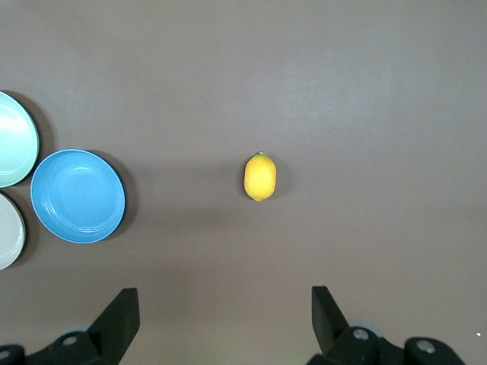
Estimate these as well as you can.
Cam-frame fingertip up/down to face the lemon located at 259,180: up
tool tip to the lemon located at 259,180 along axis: 14.5 inches
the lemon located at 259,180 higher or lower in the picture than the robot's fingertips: higher
